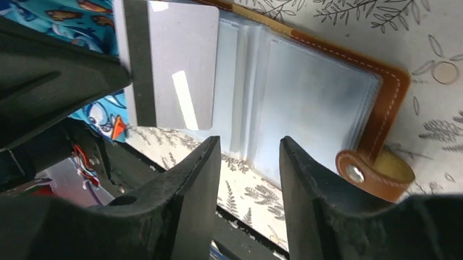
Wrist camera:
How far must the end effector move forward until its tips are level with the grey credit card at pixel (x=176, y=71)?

About 2.0 in

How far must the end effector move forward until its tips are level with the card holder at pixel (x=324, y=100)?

About 0.6 in

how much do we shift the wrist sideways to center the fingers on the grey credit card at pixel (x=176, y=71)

1.7 in left

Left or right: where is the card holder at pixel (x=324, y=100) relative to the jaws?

Right

